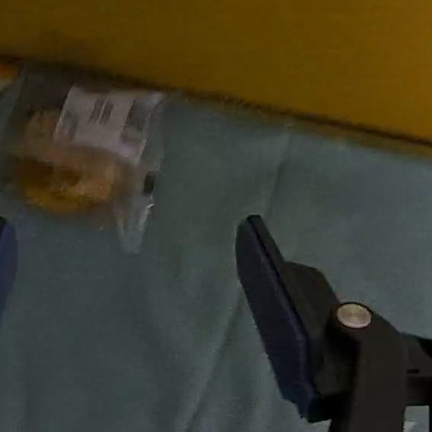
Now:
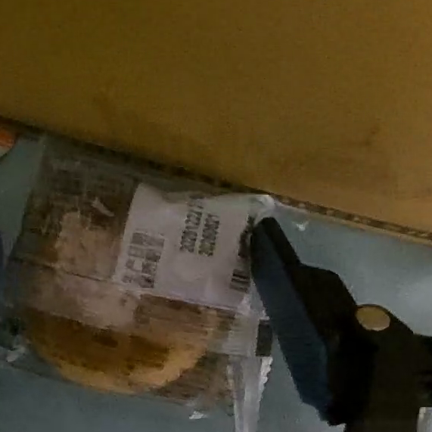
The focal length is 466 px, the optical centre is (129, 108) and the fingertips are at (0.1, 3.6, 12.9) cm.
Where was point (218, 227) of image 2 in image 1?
[113, 107]
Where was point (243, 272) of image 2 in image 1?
[129, 134]
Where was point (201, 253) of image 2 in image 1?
[103, 122]
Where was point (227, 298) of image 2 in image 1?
[121, 150]
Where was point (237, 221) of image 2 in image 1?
[126, 103]
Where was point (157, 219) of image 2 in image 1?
[80, 103]
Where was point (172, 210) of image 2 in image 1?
[88, 98]
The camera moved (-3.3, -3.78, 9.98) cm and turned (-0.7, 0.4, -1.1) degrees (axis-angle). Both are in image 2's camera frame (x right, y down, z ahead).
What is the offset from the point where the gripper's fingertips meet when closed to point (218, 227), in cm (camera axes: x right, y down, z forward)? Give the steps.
Match in image 1: (113, 107)
Lens distortion: small
Without the rotation = (113, 107) rotated by (0.7, -0.4, 1.1) degrees = (110, 101)
Shift in y = 101 − 227 = -126 px
Pixels from centre = 101 − 108 = -7 px
Depth = (focal length × move down − pixels from centre × move ahead) / shift = (466 × (-3.78) − (-7) × 9.98) / (-126) = (-1761.48 − (-69.86)) / (-126) = -1691.62 / (-126) = 13.4 cm
Right of the camera ≈ 2.7 cm
Down from the camera ≈ 3.5 cm
Offset = (right, down, depth) − fingertips = (2.7, 3.5, 13.4) − (0.1, 3.6, 12.9) = (2.6, -0.1, 0.5) cm
Is that point where the fingertips would close? maybe
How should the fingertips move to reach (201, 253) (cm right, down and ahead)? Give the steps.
Match in image 1: (103, 122)
Lens distortion: small
Without the rotation = (103, 122) rotated by (0.7, -0.4, 1.1) degrees = (100, 116)
Shift in y = 116 − 253 = -137 px
Pixels from centre = 116 − 108 = 8 px
Depth = (focal length × move down − pixels from centre × move ahead) / shift = (466 × (-3.78) − 8 × 9.98) / (-137) = (-1761.48 − 79.84) / (-137) = -1841.32 / (-137) = 13.4 cm
Right of the camera ≈ 2.2 cm
Down from the camera ≈ 4.3 cm
Offset = (right, down, depth) − fingertips = (2.2, 4.3, 13.4) − (0.1, 3.6, 12.9) = (2.1, 0.7, 0.5) cm
Is that point where the fingertips would close? maybe
